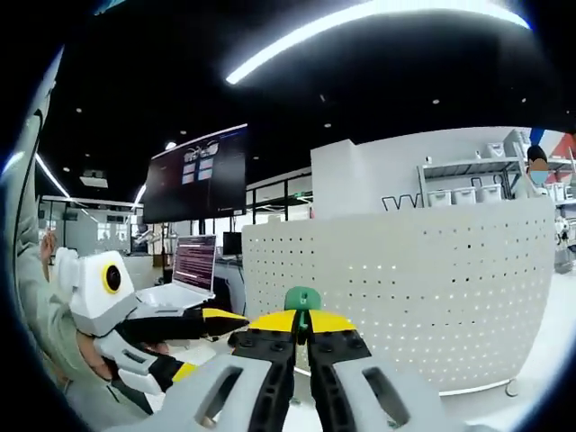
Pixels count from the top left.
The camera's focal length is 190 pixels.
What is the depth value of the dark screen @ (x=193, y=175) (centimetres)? 66.8 centimetres
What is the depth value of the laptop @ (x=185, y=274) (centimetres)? 73.2 centimetres
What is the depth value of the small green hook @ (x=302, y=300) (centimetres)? 11.7 centimetres
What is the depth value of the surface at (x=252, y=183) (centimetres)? 485.1 centimetres
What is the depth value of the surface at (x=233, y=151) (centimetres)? 64.0 centimetres
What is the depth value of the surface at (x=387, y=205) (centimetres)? 250.5 centimetres
